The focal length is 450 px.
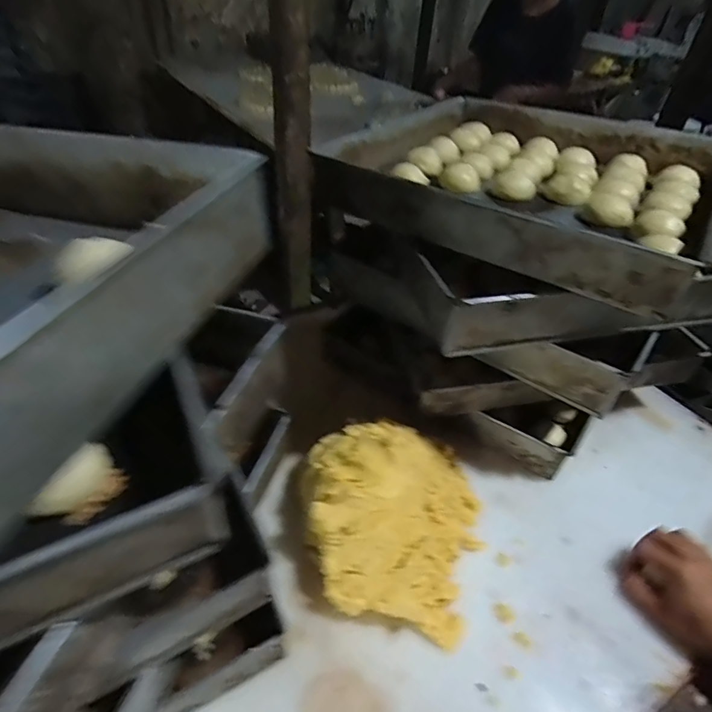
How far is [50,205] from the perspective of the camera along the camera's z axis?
0.395 m

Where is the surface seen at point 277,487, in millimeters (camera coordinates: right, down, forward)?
(-101, 169, 571)

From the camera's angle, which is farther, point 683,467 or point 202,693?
point 683,467

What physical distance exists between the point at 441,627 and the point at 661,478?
1.187 feet

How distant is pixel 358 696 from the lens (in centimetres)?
39.7

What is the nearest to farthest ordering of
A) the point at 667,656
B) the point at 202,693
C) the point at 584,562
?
the point at 202,693 < the point at 667,656 < the point at 584,562

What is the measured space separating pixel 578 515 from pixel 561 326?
0.248 meters

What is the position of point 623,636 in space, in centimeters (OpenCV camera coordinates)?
(26.6, 27.9, 44.3)

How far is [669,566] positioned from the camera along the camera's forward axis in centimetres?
44.7

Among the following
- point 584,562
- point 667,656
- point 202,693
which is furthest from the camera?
point 584,562

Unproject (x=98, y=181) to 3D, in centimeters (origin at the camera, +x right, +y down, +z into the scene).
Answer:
(-21.0, -14.2, 36.3)

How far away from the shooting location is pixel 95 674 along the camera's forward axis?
246mm

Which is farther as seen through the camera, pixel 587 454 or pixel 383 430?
pixel 587 454

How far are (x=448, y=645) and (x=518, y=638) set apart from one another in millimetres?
72

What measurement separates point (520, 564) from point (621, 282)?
0.322 meters

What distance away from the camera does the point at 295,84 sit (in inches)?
45.70

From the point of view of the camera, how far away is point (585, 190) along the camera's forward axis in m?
0.563

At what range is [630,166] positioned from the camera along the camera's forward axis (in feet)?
1.919

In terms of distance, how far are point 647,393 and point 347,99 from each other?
243.6 centimetres

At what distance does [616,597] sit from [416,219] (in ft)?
1.482

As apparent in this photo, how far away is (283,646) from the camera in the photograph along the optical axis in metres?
0.415

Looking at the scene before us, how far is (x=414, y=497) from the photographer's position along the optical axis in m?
0.474

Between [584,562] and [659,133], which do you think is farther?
[659,133]
